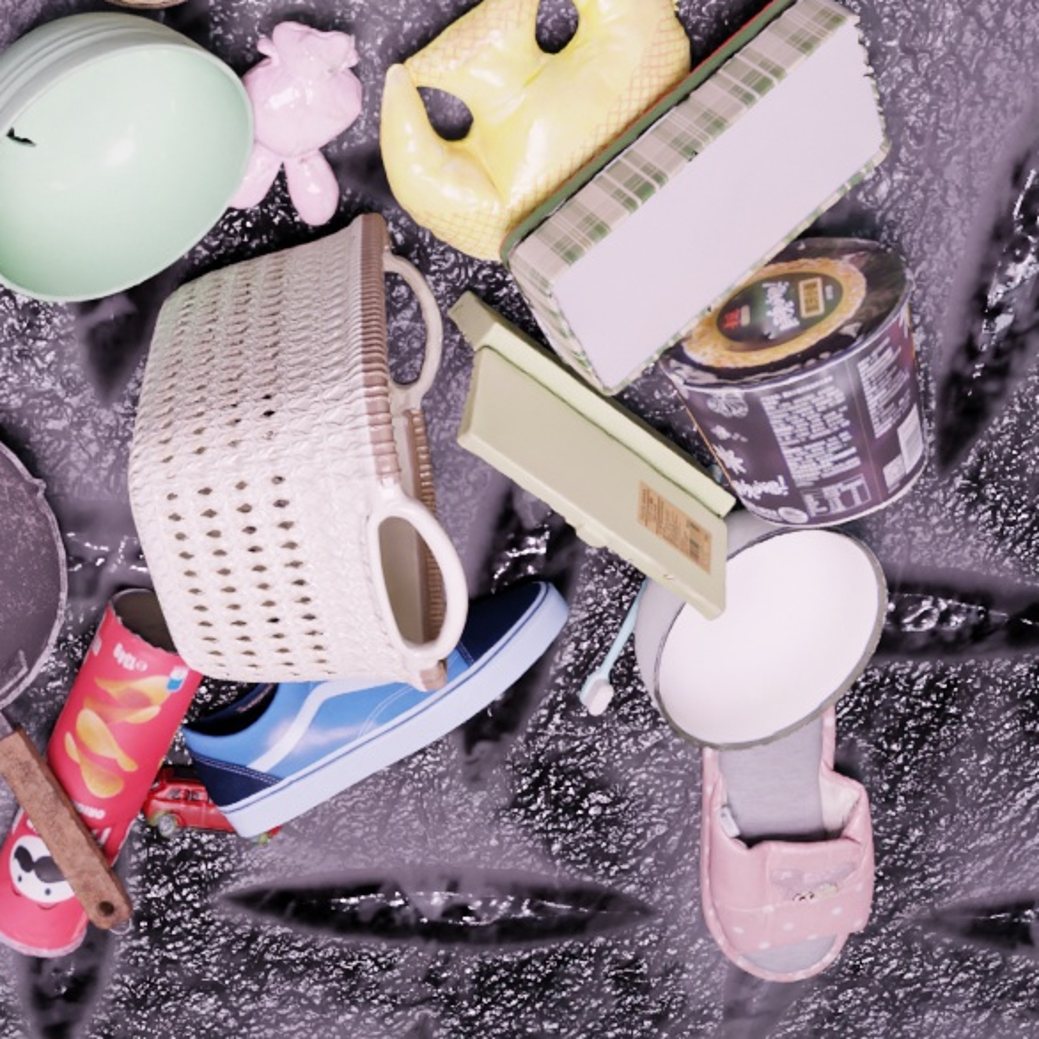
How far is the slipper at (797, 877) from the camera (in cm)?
107.2
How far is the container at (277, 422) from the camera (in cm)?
80.6
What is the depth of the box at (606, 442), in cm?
87.7
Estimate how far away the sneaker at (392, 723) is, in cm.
95.8
